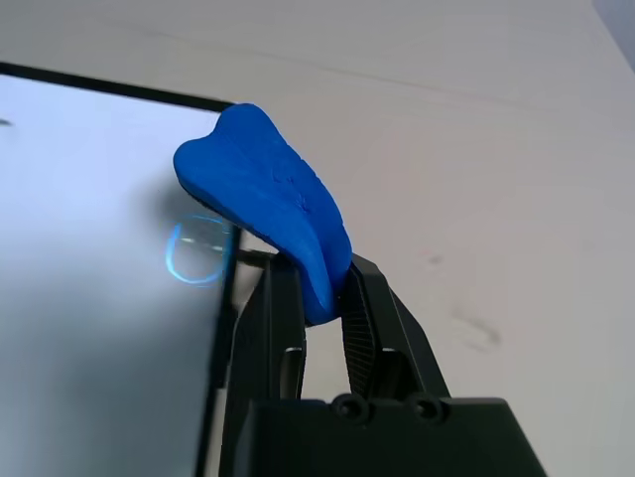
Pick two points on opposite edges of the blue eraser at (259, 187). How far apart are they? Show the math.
Real size ≈ 6.0 cm
Edge pixels: (209, 135), (345, 278)
Size in pixels = √((345 − 209)² + (278 − 135)²) = 197 px
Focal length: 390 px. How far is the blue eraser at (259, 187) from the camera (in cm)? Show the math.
Depth = focal length × real size ÷ size in pixels = 390 × 6.0 ÷ 197 = 11.9 cm
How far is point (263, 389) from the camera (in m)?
0.075
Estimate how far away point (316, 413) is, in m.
0.063
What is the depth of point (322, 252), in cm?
12.0
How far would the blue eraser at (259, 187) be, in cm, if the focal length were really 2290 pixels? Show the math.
Depth = focal length × real size ÷ size in pixels = 2290 × 6.0 ÷ 197 = 69.7 cm
